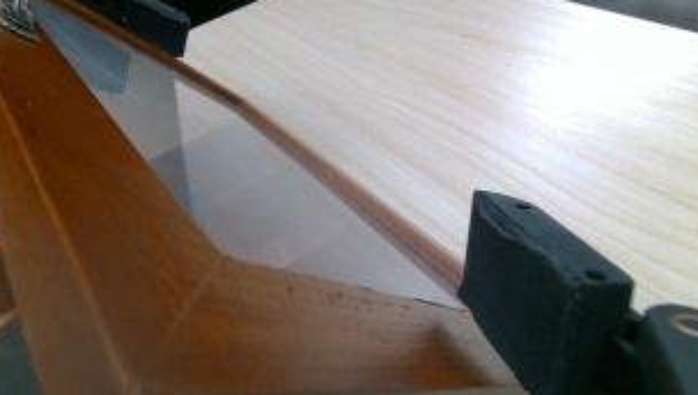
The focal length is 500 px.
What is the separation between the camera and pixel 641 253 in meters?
0.293

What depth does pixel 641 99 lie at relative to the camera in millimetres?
393

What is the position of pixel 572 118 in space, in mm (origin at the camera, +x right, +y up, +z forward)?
(163, 58, 387)

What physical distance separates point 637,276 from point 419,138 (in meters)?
0.169

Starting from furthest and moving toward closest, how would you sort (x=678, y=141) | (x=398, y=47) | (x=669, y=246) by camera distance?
(x=398, y=47) > (x=678, y=141) > (x=669, y=246)

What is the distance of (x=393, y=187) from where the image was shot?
35.0cm

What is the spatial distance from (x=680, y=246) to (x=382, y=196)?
169 mm

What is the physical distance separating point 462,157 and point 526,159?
0.042m

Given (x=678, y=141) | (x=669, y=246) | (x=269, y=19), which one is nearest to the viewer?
(x=669, y=246)

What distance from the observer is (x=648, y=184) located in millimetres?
330

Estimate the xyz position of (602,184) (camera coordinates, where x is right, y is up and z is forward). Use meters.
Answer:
(0.158, 0.008, 0.334)

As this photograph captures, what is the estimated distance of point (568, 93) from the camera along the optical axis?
1.343 feet

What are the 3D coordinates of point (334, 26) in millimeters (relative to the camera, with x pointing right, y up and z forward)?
(-18, 187, 546)

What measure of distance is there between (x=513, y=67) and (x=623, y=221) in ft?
0.608

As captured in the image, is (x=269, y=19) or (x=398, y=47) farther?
(x=269, y=19)

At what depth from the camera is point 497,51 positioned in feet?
1.534

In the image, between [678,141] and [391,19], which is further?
[391,19]

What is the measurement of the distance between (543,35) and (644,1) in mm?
1792

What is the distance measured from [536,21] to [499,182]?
0.236 metres

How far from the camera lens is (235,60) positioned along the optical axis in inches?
20.26

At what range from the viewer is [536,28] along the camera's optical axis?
49.0 cm

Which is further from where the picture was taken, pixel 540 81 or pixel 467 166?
pixel 540 81

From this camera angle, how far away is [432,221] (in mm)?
324
